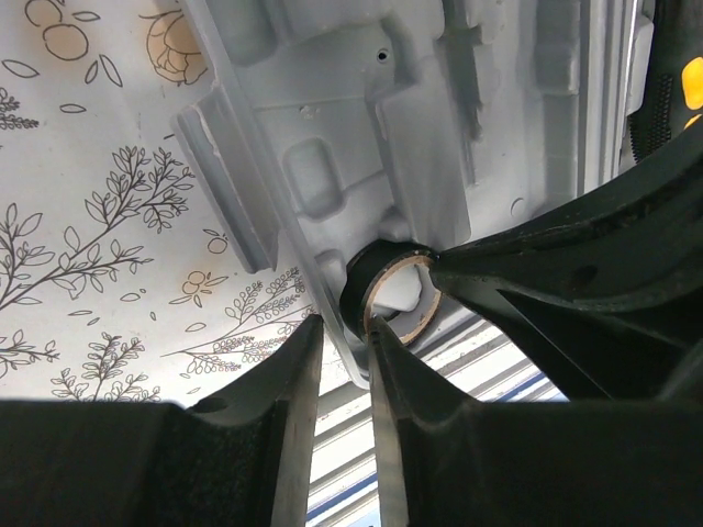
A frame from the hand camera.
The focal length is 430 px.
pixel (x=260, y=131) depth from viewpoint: 12 cm
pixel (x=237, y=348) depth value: 16 cm
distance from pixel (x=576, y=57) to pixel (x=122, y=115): 15 cm
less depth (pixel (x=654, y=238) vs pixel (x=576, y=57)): pixel (x=654, y=238)
